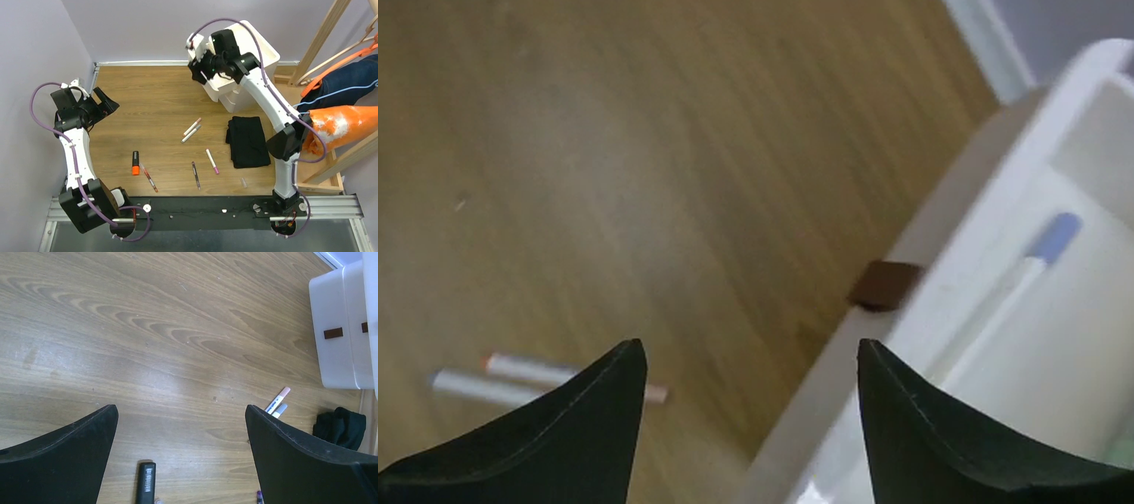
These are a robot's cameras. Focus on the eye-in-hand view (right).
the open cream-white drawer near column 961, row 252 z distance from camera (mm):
203
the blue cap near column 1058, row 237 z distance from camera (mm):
281
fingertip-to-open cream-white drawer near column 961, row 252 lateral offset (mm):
right by 73
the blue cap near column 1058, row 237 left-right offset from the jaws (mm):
right by 146
